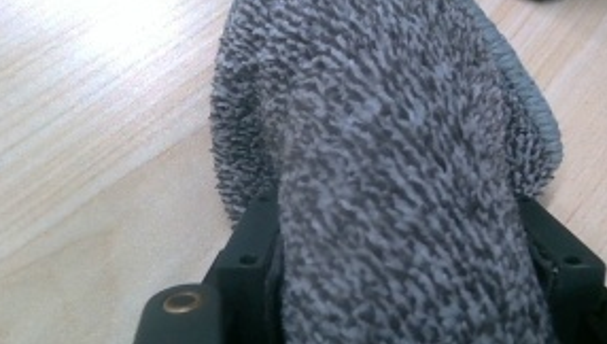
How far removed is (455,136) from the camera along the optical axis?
0.241 ft

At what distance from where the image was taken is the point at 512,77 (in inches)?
3.90

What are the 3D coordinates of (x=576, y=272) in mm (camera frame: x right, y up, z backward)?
(42, -16, -67)

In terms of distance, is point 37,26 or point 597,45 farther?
point 37,26

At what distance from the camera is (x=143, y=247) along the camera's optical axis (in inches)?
4.70

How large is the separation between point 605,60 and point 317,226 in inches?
4.96

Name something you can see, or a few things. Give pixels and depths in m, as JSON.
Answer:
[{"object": "grey cloth", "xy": [393, 185], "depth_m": 0.069}]

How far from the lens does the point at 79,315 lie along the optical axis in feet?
0.366

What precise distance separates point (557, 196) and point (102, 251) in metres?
0.117

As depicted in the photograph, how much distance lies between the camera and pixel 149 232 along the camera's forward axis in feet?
0.399

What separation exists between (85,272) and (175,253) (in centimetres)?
2.2

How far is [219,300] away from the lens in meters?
0.070

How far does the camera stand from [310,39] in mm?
87

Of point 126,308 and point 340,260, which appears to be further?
point 126,308

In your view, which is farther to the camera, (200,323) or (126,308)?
(126,308)

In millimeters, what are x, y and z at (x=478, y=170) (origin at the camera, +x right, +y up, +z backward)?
(28, 0, -72)

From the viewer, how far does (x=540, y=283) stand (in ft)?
0.230

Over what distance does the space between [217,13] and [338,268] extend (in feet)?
0.408
